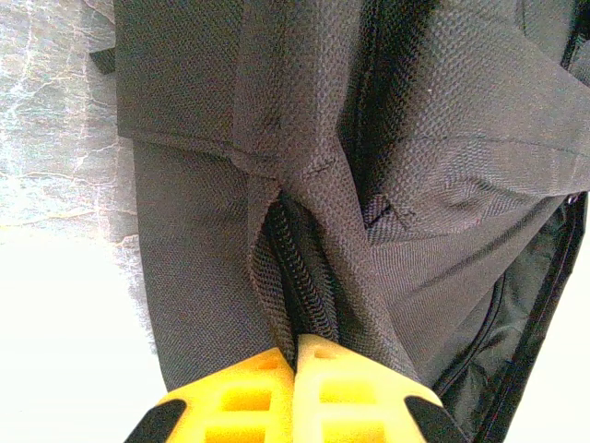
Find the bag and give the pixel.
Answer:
(442, 138)

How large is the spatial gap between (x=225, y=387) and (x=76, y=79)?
0.145m

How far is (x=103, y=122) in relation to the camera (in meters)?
0.160

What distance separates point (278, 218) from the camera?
8.0 centimetres

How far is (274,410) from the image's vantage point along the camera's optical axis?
0.201 ft

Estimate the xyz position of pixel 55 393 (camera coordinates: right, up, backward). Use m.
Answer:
(-0.116, -0.084, -0.177)

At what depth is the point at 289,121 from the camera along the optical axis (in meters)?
0.068

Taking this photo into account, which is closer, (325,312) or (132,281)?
(325,312)

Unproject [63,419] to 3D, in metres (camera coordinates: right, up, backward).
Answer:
(-0.115, -0.100, -0.182)

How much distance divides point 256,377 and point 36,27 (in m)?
0.156

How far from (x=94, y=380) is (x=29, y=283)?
0.063m

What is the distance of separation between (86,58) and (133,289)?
10.9 cm

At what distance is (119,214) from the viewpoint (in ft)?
0.569

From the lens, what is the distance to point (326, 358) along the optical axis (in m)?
0.080

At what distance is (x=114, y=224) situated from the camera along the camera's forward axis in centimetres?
17.4

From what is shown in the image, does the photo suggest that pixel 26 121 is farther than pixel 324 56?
Yes

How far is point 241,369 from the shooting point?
0.247 ft

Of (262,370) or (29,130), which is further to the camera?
(29,130)
